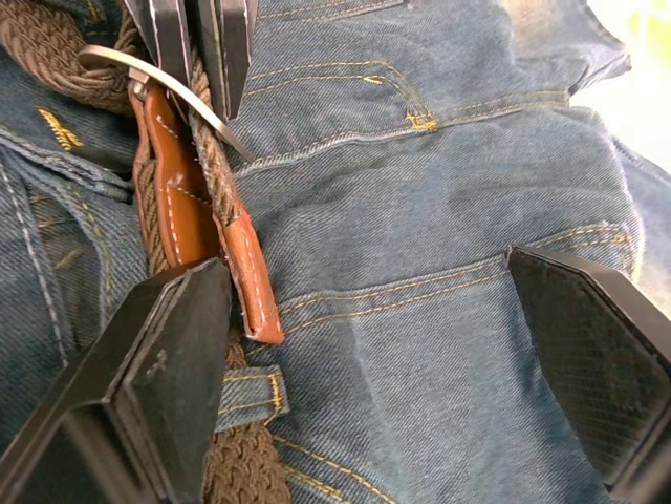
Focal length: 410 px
1. Which one is closer up, the spot at (517, 109) or the spot at (34, 291)?
the spot at (34, 291)
2. For this image, determine the depth of the spot at (63, 91). (in meters)
0.108 metres
3. If you measured straight from the spot at (435, 468) to the spot at (320, 479) with a ruler, what would you get, in meters?
0.047 metres
4. Say how much deeper the spot at (329, 39) sits than the spot at (435, 468). (in meters)
0.050 metres
5. How far is the spot at (517, 109) from the spot at (63, 91), in meters?
0.192 metres
6. Work out how far the spot at (320, 479) is from the camera's viewpoint. (in meters)
0.101 metres
7. If I'm looking through this camera, how far away is the spot at (355, 365), in meters?
0.119 metres
